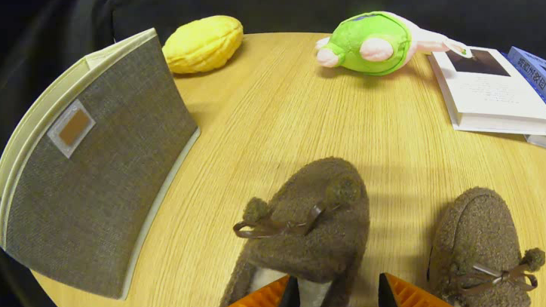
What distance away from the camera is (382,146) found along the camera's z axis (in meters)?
0.27

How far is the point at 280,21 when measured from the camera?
2.003 feet

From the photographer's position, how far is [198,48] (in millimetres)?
393

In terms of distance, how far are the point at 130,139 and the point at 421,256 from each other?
0.30m

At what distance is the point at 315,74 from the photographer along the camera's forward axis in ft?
1.33

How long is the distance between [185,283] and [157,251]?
53 mm

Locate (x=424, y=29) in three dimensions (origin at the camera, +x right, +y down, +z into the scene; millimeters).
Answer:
(347, -383, 468)

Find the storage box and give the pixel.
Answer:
(92, 176)

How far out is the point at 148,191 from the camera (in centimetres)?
24.7

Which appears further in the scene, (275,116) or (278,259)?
(275,116)

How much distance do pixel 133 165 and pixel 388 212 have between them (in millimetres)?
260

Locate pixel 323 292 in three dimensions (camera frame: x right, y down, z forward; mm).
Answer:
(25, 93, 121)

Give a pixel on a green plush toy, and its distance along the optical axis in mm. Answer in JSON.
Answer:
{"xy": [372, 44], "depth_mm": 275}

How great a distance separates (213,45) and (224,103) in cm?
13.6

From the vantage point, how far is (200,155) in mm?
315

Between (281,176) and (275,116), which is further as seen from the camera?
(275,116)

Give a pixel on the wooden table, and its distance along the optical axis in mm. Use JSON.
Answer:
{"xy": [302, 115], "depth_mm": 334}

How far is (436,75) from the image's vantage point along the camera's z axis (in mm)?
349

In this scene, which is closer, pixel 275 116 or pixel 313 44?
pixel 275 116

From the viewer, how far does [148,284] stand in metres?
0.20
